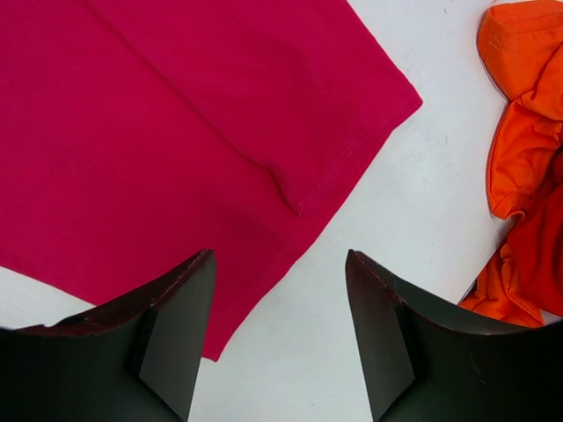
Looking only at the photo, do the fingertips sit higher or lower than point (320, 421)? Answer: higher
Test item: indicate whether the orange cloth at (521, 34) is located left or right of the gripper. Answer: right
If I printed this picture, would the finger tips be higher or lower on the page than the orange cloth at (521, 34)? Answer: lower
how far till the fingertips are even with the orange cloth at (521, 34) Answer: 28.7 centimetres
